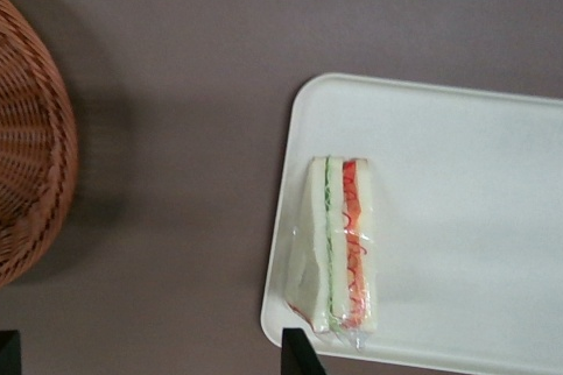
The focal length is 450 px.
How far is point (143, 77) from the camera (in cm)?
39.7
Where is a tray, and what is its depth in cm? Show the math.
Location: (478, 171)
Opposite edges: (421, 366), (458, 89)
Span in the image = √((458 - 421)² + (366 - 89)²) = 279 px
Real span ≈ 26.6 cm
Depth = focal length × real span / span in the image = 450 × 26.6 / 279 = 42.9 cm
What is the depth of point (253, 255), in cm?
42.6
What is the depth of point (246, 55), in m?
0.387
